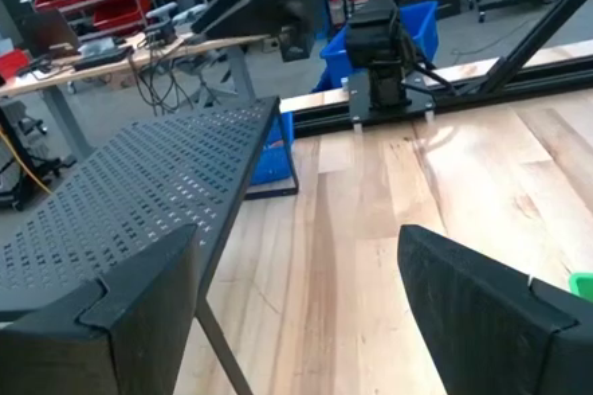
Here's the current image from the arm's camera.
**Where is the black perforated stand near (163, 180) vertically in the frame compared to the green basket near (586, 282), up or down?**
up

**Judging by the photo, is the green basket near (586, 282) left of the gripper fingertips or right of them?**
right

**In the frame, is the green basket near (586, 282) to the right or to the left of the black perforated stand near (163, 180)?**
right

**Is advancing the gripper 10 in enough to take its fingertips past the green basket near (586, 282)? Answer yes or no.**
yes

